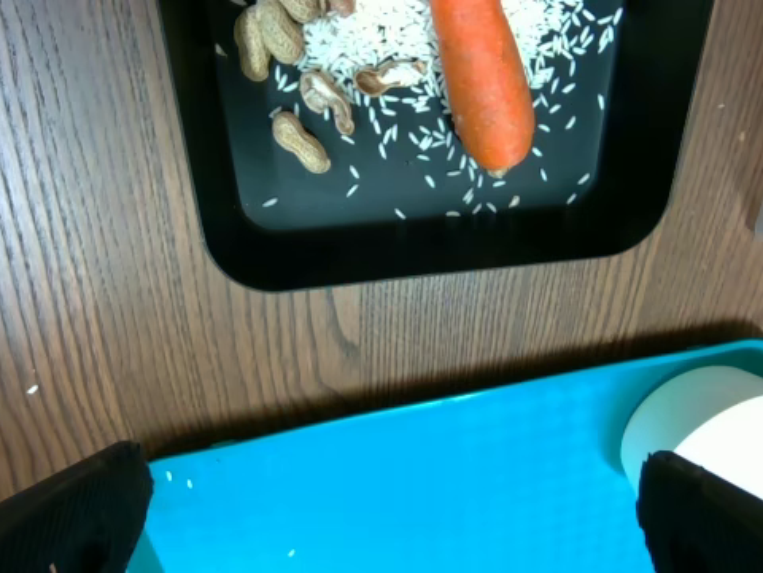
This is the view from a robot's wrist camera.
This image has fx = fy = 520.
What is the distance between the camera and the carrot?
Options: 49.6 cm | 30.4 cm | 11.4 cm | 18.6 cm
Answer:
18.6 cm
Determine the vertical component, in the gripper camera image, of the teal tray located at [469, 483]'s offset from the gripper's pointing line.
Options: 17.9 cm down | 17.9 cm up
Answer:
17.9 cm down
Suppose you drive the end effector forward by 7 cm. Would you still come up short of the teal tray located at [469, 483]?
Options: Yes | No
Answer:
Yes
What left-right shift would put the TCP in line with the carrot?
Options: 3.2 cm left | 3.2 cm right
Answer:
3.2 cm right
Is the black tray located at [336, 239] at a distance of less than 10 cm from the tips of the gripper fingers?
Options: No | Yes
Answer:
No
